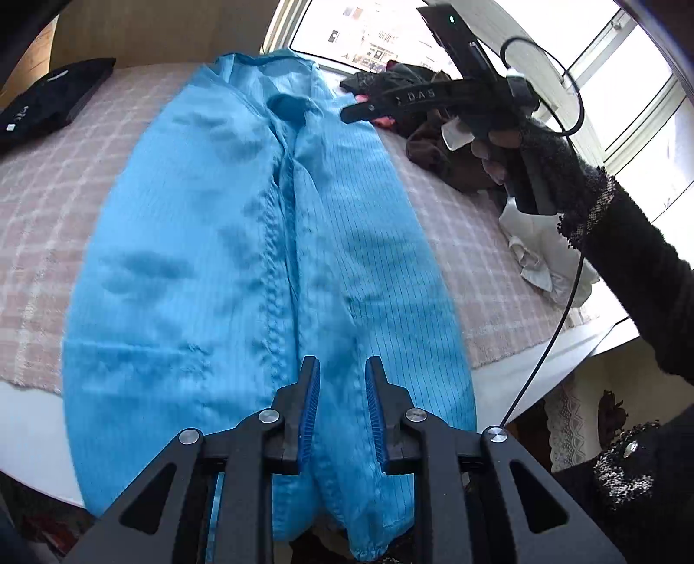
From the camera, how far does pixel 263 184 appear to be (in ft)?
0.62

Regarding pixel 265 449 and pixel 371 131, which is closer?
pixel 265 449

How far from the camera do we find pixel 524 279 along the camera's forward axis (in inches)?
14.16

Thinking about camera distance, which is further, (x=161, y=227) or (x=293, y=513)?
(x=161, y=227)

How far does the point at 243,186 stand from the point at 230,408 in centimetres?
15.8

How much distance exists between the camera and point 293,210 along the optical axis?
196 millimetres

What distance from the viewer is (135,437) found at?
94 mm

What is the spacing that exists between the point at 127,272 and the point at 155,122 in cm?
19.0

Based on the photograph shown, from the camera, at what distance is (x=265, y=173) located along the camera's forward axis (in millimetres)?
194

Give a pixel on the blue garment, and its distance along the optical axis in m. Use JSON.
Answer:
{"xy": [243, 243], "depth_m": 0.167}

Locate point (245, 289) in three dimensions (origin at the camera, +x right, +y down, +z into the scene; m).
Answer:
(-0.059, -0.003, 0.154)

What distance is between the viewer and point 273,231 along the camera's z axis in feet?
0.58

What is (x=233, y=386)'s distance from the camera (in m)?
0.12

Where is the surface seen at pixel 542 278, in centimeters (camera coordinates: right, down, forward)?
(34.2, -2.7, 36.5)

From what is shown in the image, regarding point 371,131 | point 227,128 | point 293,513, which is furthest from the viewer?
point 371,131

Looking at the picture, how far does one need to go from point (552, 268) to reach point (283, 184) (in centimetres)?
44.5

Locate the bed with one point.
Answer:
(39, 208)

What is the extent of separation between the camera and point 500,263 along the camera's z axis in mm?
345

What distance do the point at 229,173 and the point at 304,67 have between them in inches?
14.00
